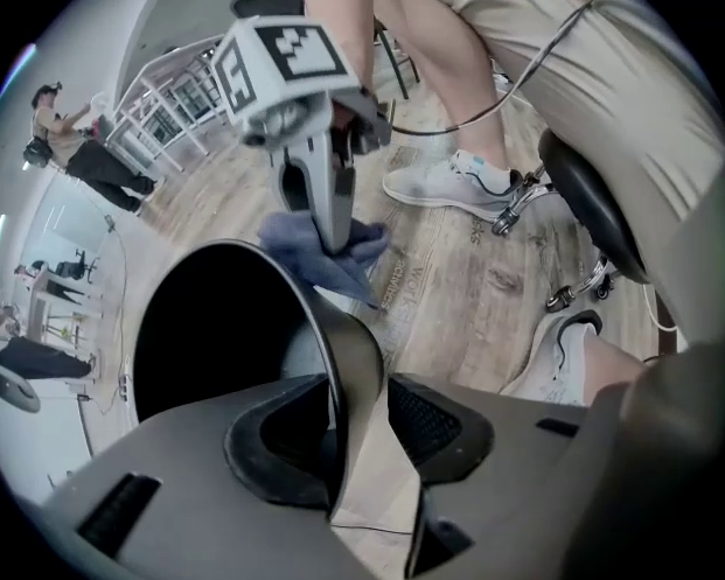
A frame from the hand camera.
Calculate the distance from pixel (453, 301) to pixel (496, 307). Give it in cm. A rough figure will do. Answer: roughly 9 cm
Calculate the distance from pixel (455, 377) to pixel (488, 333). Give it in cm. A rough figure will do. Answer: roughly 10 cm
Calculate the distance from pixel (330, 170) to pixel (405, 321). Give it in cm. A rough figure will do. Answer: roughly 27 cm
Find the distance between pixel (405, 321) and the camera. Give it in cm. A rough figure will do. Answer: 32 cm from the camera.
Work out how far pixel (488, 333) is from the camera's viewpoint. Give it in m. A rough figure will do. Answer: 0.28 m.
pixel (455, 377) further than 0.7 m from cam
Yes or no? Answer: No.
